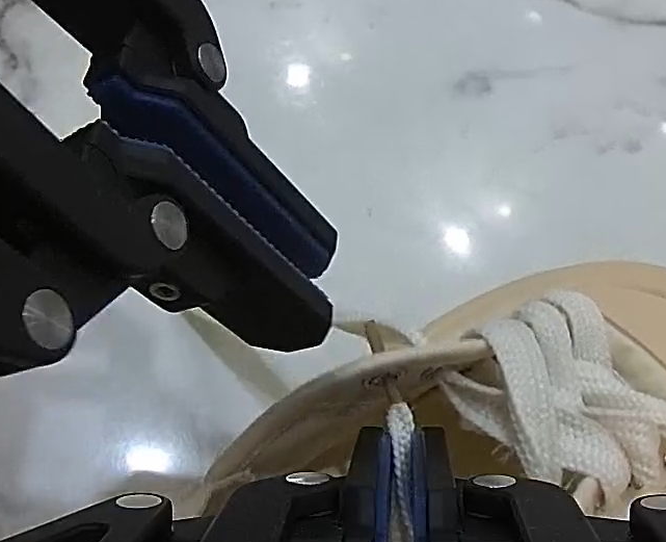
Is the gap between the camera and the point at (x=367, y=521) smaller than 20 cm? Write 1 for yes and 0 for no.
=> 1
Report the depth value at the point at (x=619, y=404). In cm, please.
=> 18.2 cm
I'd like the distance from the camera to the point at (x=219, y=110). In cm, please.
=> 12.8 cm
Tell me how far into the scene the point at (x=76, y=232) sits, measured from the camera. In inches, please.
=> 3.7 in
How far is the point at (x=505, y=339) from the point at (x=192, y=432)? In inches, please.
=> 4.7 in
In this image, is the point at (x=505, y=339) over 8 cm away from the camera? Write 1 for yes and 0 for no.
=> 1
